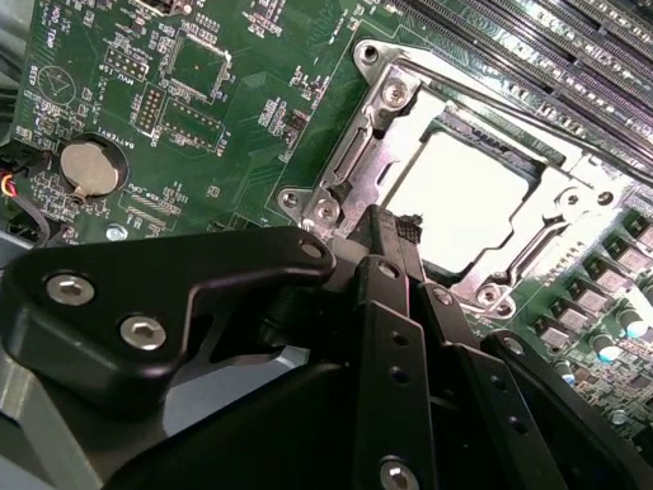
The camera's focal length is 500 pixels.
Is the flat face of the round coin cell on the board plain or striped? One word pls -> Plain
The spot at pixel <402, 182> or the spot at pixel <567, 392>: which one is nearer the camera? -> The spot at pixel <567, 392>
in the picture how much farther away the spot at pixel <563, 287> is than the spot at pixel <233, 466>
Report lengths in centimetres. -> 12.5 centimeters
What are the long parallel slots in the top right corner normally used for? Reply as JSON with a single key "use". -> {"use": "holding memory modules"}
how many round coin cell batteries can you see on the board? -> just one
